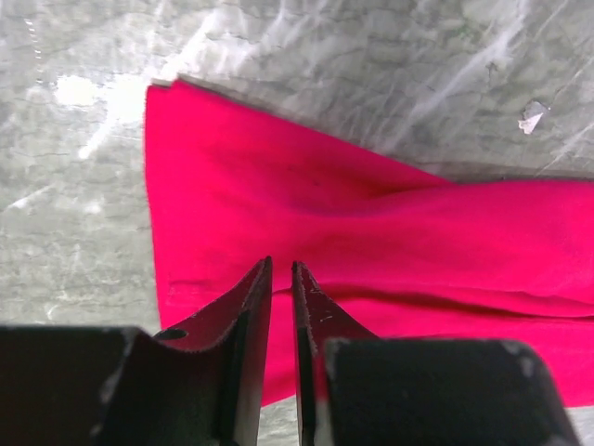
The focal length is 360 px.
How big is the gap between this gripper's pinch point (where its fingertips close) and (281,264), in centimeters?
4.0

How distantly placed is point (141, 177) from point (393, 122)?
0.113m

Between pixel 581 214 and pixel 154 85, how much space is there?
214mm

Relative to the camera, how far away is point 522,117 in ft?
0.523

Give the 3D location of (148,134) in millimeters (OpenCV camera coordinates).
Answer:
(-61, -38, 149)

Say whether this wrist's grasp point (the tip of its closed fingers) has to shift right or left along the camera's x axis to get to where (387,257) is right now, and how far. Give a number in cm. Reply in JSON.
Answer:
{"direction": "right", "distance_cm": 5.4}

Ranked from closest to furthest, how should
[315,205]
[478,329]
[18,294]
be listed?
[315,205], [18,294], [478,329]

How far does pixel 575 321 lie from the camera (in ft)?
0.771

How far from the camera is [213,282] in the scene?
19.7 cm

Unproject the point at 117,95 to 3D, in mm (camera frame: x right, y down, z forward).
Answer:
(-69, -50, 140)

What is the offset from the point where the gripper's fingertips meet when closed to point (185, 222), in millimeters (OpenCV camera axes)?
(-47, -19, 25)

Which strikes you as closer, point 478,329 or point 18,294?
point 18,294

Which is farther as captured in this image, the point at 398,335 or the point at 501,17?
the point at 398,335

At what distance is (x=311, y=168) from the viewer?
162mm

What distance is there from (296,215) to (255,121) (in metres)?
0.047

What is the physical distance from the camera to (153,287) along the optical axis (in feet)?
0.668

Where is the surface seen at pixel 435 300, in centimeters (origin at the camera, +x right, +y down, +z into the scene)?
(8.3, 4.4, 21.4)

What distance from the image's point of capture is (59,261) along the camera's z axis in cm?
18.7

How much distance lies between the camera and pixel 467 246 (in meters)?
0.190

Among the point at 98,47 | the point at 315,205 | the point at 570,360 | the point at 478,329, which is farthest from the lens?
the point at 570,360

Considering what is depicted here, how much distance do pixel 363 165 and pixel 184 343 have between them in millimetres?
117

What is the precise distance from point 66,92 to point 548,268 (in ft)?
0.817

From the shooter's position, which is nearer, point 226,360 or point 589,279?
point 226,360

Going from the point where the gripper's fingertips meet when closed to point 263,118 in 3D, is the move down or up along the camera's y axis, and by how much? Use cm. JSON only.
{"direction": "up", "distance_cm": 6.1}

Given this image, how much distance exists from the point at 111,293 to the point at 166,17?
0.148 m

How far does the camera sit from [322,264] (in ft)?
0.620

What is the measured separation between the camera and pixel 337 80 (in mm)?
144
